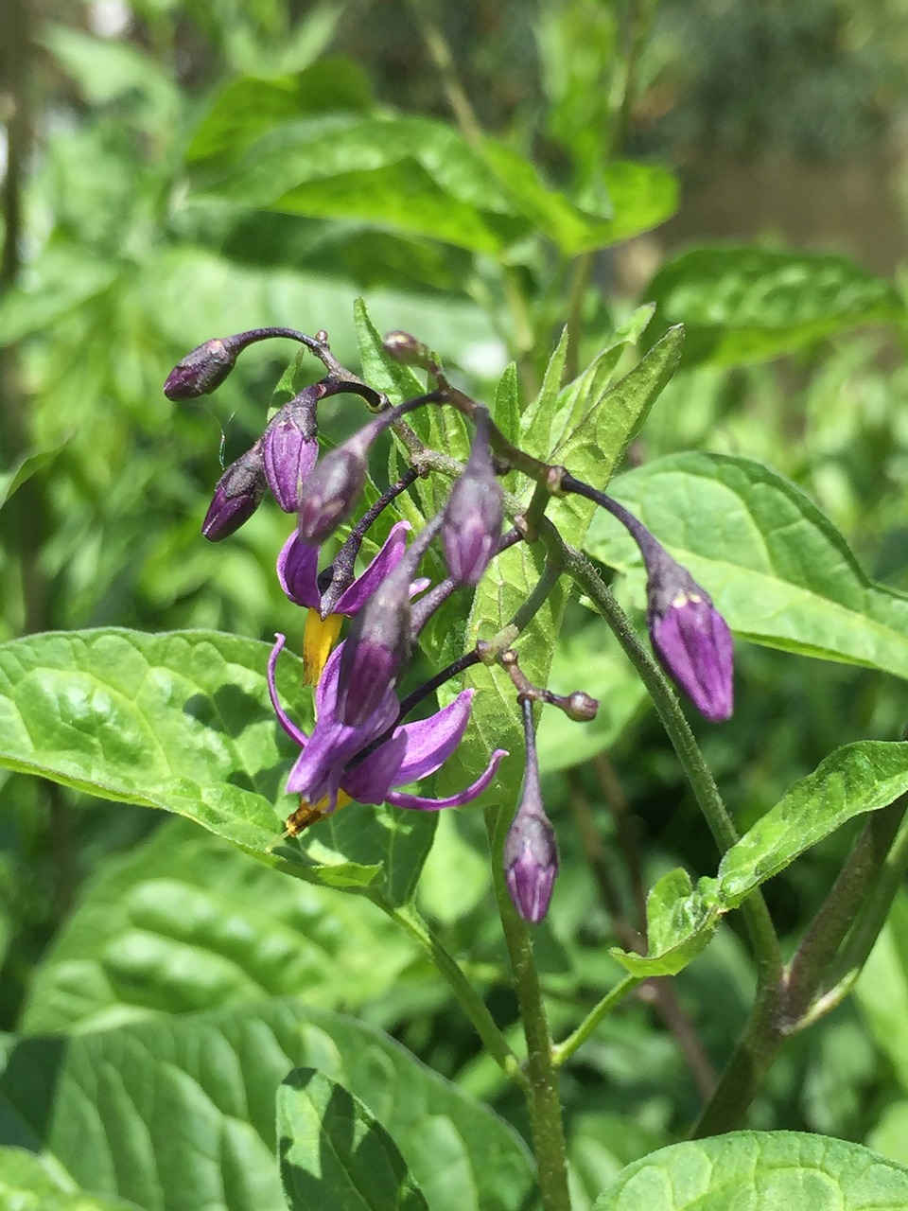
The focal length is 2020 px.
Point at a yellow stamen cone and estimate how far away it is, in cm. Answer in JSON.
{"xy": [319, 643], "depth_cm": 13.1}
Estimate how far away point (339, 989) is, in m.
0.187
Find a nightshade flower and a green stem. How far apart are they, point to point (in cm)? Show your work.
Nightshade flower: pixel (381, 765), depth: about 12.1 cm
Green stem: pixel (686, 757), depth: about 12.4 cm
Gap in the image plane: about 1.9 cm
Depth gap = 12.4 - 12.1 = 0.3 cm
Straight-line distance = sqrt(gap in the image plane^2 + depth gap^2) = sqrt(1.9^2 + 0.3^2) = 1.9 cm
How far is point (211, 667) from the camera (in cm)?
13.8
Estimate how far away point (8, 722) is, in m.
0.129
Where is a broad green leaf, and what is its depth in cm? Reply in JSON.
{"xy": [204, 939], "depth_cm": 18.9}
